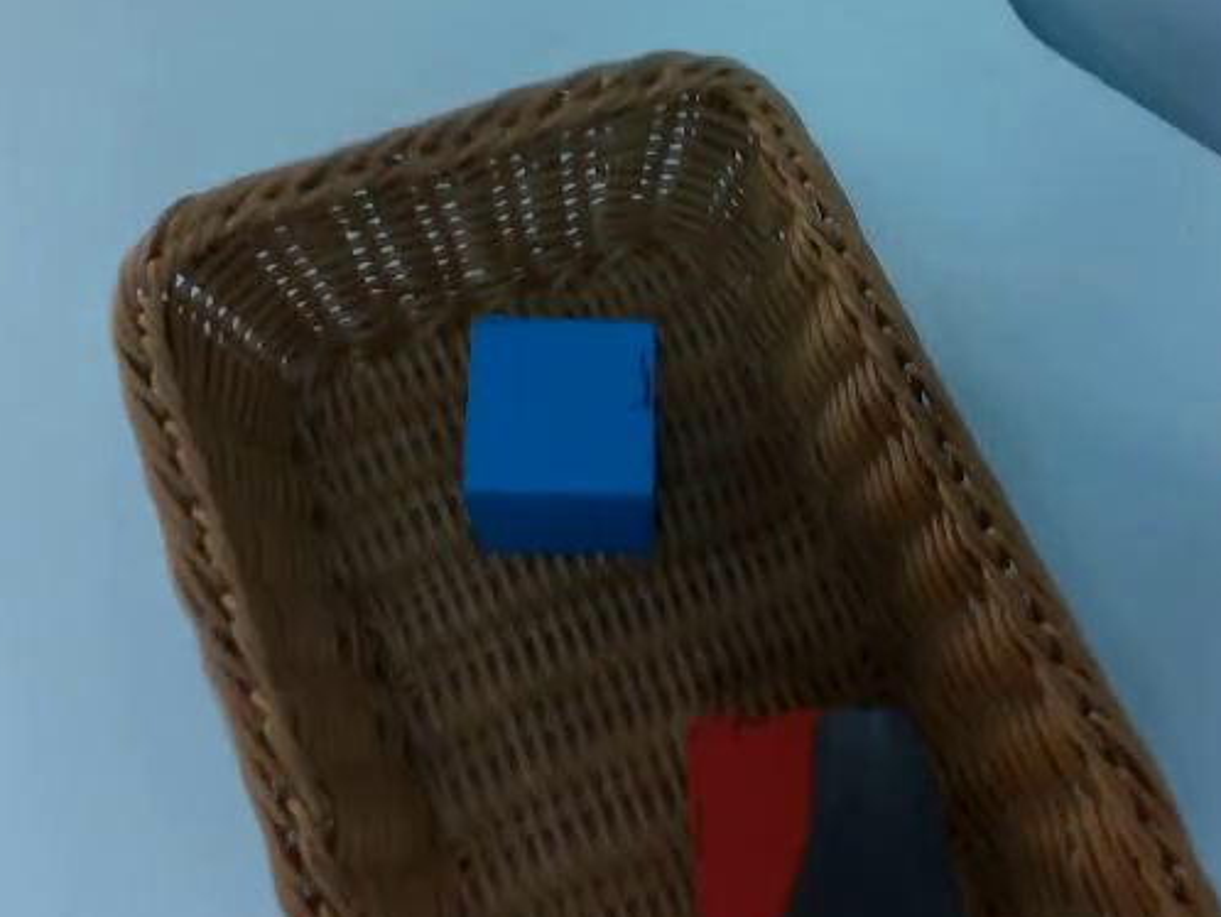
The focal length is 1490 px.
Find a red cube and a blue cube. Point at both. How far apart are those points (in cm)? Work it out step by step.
Red cube: at (744, 815), depth ≈ 34.9 cm
Blue cube: at (565, 432), depth ≈ 38.3 cm
Offset in the image plane ≈ 9.9 cm
Depth offset = 38.3 - 34.9 = 3.4 cm
Distance = √(offset in the image plane² + depth offset²) = √(9.9² + 3.4²) = 10.5 cm
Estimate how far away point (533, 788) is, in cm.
40.1
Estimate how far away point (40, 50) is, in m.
0.498
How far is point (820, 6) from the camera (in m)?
0.515
